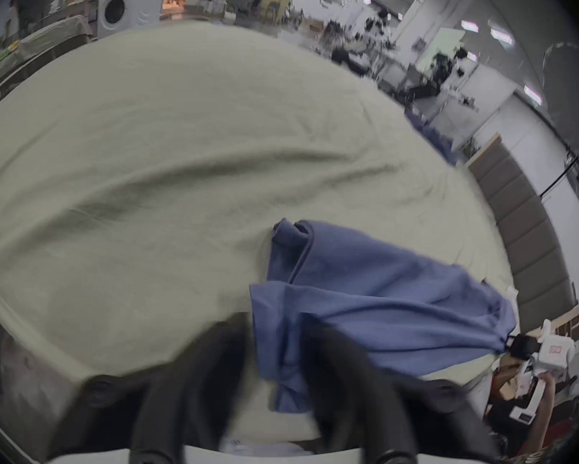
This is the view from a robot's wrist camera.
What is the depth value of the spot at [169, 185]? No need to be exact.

137 mm

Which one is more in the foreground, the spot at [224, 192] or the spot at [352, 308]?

the spot at [352, 308]

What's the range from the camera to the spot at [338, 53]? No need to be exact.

2715 mm

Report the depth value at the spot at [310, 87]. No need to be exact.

367 mm

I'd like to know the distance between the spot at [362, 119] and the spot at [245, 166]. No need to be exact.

347 mm

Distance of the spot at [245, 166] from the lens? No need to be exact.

176 mm

